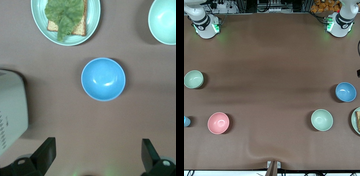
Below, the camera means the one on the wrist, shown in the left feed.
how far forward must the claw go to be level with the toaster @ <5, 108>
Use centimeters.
26.3
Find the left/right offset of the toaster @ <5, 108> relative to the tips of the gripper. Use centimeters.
29.4 to the left
